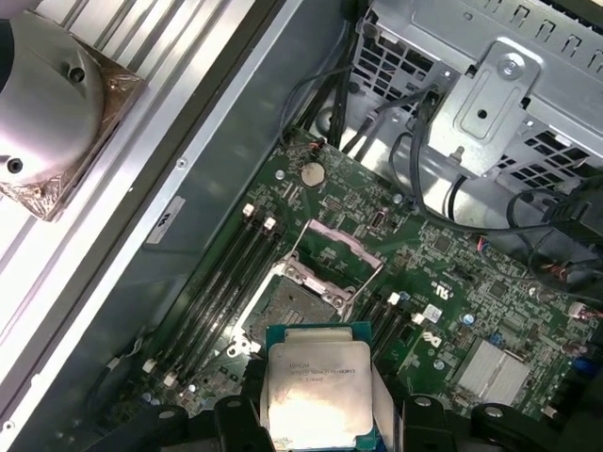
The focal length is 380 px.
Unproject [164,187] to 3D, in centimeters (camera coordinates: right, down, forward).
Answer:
(-6.1, -1.9, 16.8)

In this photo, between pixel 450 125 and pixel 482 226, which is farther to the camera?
pixel 482 226

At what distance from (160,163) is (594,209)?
26.0 centimetres

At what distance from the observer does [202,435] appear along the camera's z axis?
0.10 meters

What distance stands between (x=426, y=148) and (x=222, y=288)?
0.19m

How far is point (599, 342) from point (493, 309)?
8.7cm

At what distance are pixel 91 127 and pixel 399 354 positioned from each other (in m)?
0.33

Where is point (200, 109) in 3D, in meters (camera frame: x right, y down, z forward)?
(-0.045, -0.054, 0.168)

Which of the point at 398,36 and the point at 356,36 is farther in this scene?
the point at 356,36

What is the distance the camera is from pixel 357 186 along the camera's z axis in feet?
1.04

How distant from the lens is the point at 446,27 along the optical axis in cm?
24.0

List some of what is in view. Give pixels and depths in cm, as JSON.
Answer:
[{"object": "small flat square silver-topped cpu", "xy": [316, 391], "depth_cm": 15.3}, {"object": "green motherboard", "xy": [490, 292], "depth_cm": 30.7}]

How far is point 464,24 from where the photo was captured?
0.24 metres

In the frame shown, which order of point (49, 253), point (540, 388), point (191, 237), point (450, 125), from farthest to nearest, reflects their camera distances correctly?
1. point (49, 253)
2. point (540, 388)
3. point (191, 237)
4. point (450, 125)

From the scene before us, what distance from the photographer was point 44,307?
339 millimetres

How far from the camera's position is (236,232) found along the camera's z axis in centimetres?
31.2

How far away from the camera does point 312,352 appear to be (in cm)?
15.5

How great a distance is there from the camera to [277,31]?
171 millimetres
